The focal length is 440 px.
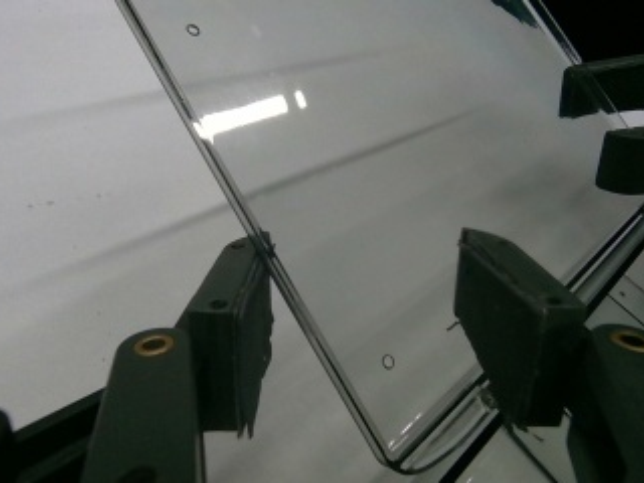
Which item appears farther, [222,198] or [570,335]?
[222,198]

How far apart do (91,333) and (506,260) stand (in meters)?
0.113

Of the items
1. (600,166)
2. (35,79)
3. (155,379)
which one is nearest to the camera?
(155,379)

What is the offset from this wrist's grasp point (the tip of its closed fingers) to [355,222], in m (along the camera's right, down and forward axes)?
(0.005, -0.015, 0.068)

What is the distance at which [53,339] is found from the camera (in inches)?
4.79

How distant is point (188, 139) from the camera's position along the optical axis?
0.187 metres

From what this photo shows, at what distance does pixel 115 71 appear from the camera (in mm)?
203

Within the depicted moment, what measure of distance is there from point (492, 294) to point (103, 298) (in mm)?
112

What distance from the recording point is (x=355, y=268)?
0.544 ft

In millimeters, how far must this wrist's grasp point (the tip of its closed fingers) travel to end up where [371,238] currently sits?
66

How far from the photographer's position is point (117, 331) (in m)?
0.128

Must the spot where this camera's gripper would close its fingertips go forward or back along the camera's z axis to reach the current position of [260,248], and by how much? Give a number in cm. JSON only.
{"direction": "back", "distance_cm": 2.1}

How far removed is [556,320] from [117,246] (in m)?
0.131

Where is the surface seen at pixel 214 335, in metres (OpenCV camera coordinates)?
(-0.017, 0.015, 0.069)

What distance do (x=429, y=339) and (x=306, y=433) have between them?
53 millimetres

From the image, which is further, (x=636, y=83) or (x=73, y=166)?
(x=636, y=83)

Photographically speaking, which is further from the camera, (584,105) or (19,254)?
(584,105)

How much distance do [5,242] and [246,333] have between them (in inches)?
4.26

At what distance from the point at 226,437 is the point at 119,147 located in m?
0.119

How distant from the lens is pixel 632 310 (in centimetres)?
19.4

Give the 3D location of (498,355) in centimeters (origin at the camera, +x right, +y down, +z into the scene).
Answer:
(3.1, 2.0, 7.6)

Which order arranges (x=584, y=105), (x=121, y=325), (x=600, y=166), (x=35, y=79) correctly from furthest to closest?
(x=584, y=105) > (x=35, y=79) > (x=600, y=166) > (x=121, y=325)

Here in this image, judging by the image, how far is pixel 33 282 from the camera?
130 mm

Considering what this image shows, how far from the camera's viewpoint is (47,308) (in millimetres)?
127

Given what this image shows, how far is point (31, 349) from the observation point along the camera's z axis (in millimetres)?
119

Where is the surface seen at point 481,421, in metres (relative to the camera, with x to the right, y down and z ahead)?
(0.033, 0.037, 0.090)

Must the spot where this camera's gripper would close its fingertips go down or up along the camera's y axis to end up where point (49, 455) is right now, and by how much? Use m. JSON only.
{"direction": "down", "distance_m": 0.022}
